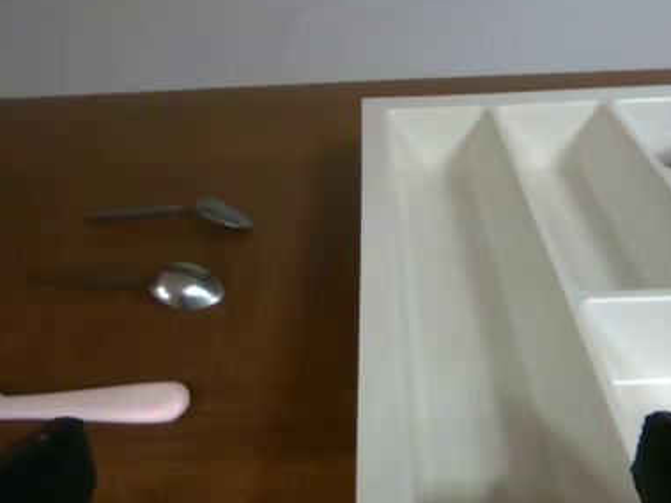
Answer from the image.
Scanning this photo from bottom to top, which of the spoons at (222, 213) or the knife at (13, 402) do you reach last?

the spoons

In a 180-degree rotated copy of this photo, is the gripper to the left of the knife at (13, 402)?

yes

From the camera's perspective, should a hand pushing the spoons at (222, 213) sideways toward the gripper start on its right or left side?

left

For the knife at (13, 402) to have a larger x coordinate than the spoons at (222, 213), which way must the x-axis increase across the image: left or right?

left

Going from the top of the image toward the bottom, which do you get to later: the spoons at (222, 213) or the knife at (13, 402)?

the knife

